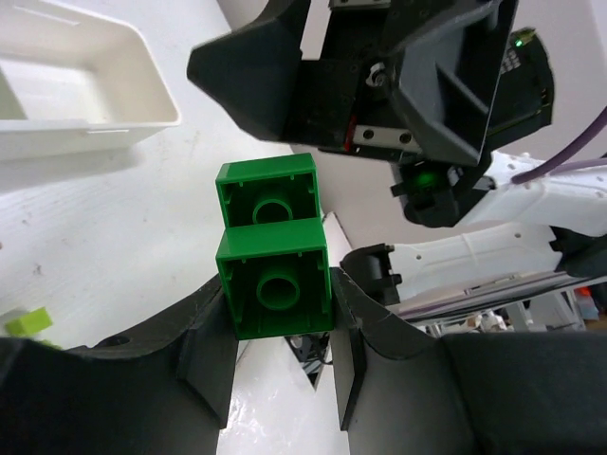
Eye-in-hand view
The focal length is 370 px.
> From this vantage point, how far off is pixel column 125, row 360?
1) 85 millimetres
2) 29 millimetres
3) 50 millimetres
3
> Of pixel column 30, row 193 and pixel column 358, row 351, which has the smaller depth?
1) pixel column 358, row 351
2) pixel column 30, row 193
1
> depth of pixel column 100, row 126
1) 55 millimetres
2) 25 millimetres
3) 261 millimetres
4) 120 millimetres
3
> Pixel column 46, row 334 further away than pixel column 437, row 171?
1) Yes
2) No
2
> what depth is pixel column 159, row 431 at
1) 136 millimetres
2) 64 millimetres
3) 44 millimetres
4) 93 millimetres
2
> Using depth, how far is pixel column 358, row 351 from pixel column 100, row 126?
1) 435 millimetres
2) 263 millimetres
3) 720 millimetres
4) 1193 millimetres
2
